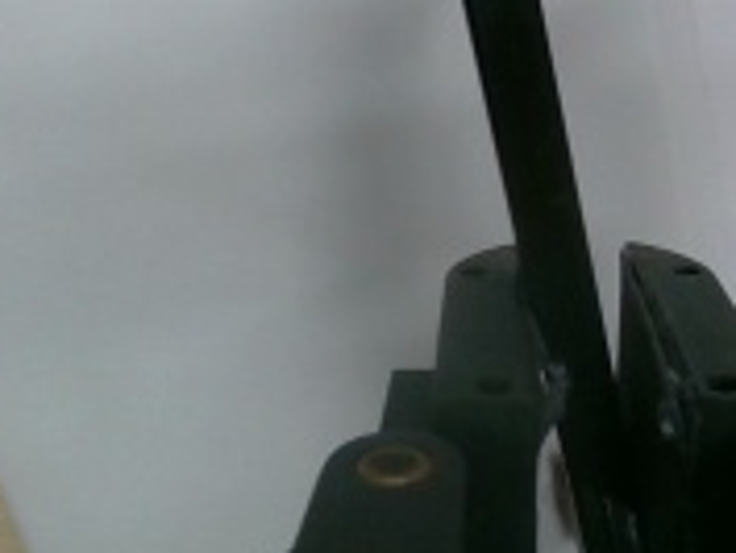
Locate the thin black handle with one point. [521, 160]
